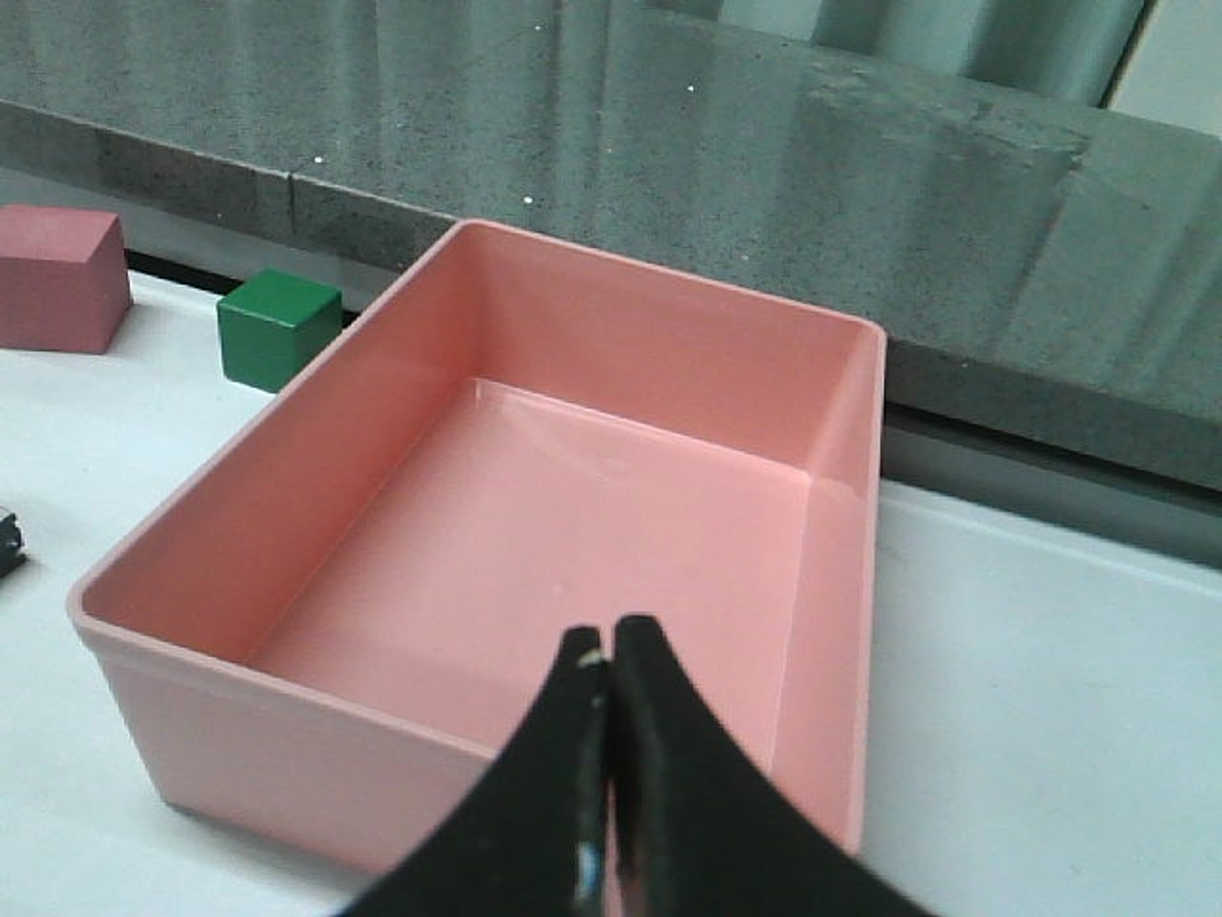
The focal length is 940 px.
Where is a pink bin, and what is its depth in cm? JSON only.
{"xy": [558, 434], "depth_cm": 53.6}
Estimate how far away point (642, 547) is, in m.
0.47
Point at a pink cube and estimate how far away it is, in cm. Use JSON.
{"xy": [65, 295], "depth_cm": 51.5}
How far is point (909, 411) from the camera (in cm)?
53.8
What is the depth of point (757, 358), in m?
0.52
